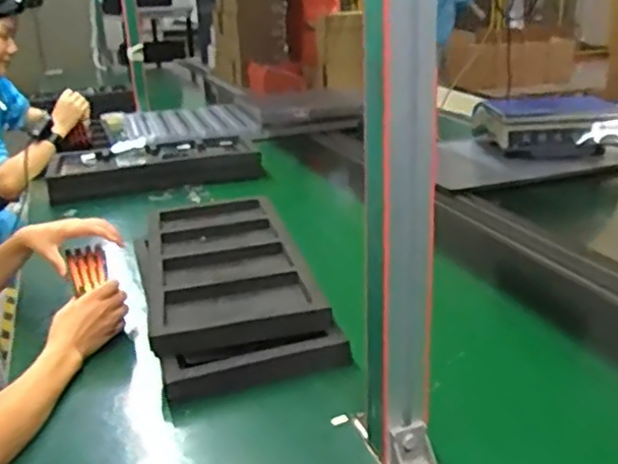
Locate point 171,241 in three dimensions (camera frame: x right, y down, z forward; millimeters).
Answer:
(-224, 16, 1076)

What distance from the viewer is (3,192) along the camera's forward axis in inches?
61.86

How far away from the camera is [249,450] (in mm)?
650

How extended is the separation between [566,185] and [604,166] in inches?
4.81

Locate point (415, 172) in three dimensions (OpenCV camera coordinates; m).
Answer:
(0.086, -0.048, 0.535)

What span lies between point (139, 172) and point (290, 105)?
2.197ft

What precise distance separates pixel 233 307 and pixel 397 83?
44.0cm

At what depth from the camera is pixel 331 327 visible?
2.580 feet

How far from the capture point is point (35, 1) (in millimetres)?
1692

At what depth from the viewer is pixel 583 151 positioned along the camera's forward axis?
1570 mm

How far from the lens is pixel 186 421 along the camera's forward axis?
71.1 centimetres

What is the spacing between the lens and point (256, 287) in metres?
0.890

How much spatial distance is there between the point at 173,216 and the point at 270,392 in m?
0.533

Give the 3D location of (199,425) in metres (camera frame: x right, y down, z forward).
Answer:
(-0.115, 0.204, 0.696)

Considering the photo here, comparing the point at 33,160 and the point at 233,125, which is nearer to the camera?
the point at 33,160

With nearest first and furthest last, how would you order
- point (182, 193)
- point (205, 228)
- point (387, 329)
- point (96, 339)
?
point (387, 329) < point (96, 339) < point (205, 228) < point (182, 193)

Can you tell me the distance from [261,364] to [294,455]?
13.9 centimetres

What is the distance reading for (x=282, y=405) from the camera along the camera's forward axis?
0.712m

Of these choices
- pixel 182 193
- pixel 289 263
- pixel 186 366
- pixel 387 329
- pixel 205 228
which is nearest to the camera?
pixel 387 329

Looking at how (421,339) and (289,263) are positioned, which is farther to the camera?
(289,263)

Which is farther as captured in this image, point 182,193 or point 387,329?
point 182,193

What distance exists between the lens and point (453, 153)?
169.7cm

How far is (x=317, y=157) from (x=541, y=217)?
2.465 ft
